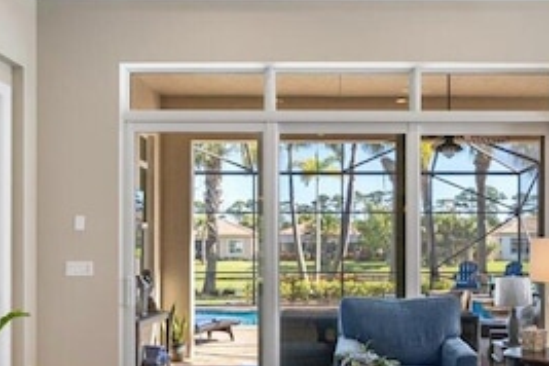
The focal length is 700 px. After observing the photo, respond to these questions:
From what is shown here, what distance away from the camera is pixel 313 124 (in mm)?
5440

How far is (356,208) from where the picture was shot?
543 centimetres

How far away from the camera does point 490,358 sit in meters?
5.16

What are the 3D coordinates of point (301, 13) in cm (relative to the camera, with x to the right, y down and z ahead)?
(22, -126, 544)

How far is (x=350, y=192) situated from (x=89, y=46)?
225cm

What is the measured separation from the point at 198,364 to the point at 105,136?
75.3 inches

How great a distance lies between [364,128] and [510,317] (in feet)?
6.03

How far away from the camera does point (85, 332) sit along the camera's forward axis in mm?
5341

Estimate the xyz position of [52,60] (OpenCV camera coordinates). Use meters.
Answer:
(-1.64, -0.89, 5.58)

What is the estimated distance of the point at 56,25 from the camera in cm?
561

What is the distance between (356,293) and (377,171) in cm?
96

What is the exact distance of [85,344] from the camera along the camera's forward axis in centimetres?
533

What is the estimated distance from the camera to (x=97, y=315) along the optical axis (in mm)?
5346

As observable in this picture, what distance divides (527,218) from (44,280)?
3716 millimetres

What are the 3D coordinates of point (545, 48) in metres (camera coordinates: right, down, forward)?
(2.05, -1.01, 5.24)

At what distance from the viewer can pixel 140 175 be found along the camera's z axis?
5.59 metres

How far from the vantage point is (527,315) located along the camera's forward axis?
5141 mm

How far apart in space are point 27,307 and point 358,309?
244 cm
